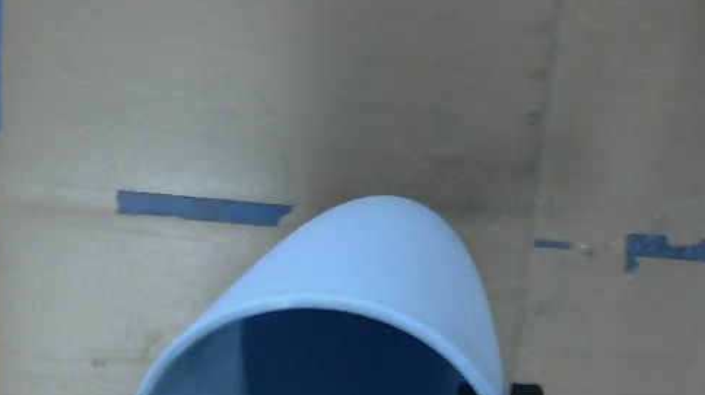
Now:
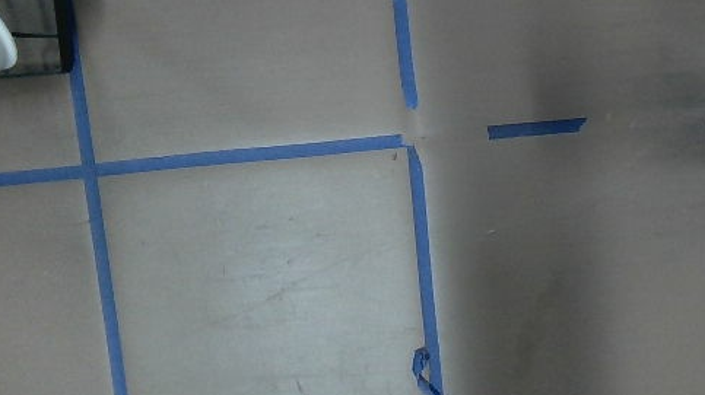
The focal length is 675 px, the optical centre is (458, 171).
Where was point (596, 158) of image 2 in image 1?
hidden
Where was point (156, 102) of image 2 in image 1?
out of view
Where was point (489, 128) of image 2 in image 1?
[121, 195]
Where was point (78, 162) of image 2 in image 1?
out of view
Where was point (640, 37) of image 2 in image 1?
[405, 86]
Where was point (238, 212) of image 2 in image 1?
out of view
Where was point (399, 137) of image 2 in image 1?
out of view
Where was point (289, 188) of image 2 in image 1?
out of view
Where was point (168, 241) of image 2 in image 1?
out of view
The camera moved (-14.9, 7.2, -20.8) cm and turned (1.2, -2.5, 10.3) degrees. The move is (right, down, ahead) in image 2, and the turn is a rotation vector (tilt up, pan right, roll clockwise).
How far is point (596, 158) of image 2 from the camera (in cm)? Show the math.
In image 1: hidden, so can't triangulate
Estimated depth ≈ 50.5 cm
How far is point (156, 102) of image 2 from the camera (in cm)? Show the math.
In image 1: out of view, so can't triangulate
Estimated depth ≈ 49.4 cm
